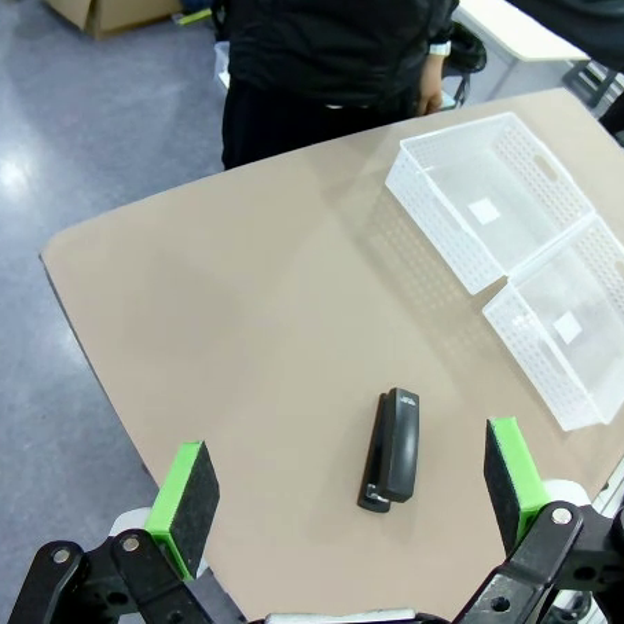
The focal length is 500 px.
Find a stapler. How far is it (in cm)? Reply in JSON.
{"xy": [393, 448], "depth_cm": 43.4}
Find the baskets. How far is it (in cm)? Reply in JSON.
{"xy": [436, 232], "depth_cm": 61.4}
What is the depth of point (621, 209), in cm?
85.6
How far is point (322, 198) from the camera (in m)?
0.609
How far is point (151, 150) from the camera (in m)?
1.693
